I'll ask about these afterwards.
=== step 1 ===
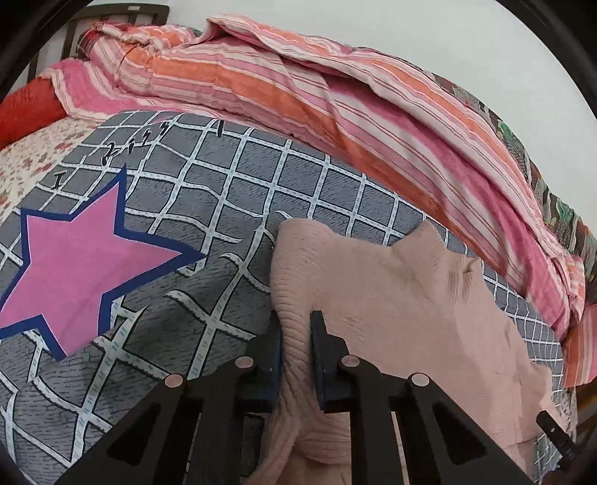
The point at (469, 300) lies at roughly 20.9 centimeters from the camera.
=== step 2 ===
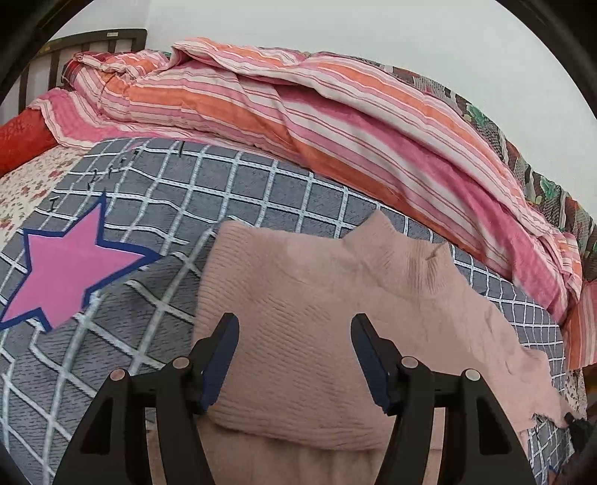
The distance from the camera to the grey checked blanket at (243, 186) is 23.7 centimeters.
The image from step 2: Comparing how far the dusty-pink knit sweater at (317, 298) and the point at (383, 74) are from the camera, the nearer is the dusty-pink knit sweater at (317, 298).
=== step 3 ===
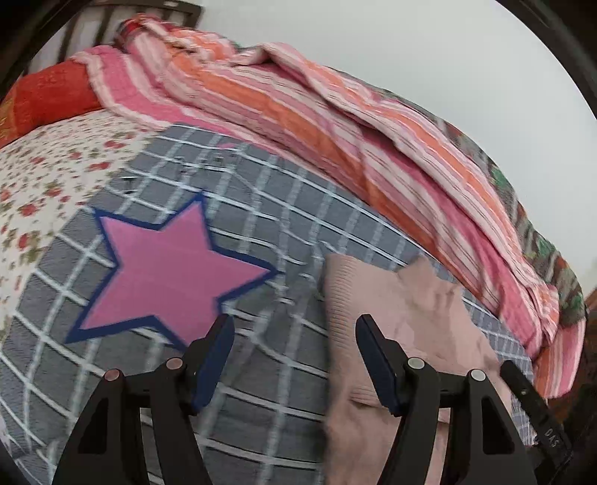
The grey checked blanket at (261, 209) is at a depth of 25.0 centimeters.
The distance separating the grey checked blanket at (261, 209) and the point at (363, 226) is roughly 14.1 centimeters.
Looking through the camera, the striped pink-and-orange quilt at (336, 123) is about 31.7 centimeters away.
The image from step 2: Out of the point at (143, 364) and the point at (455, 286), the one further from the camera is the point at (455, 286).
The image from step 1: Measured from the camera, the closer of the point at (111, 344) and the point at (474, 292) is the point at (111, 344).
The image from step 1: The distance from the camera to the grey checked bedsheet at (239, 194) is 20.3 centimeters.
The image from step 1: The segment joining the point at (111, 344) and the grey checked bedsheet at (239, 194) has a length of 16.7 centimeters.
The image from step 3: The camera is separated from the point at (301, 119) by 32.3 centimeters.
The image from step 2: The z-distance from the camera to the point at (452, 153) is 23.5 centimeters.
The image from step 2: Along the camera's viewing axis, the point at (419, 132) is 23.7 centimeters out.
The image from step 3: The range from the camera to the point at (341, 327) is 18.3 centimeters.
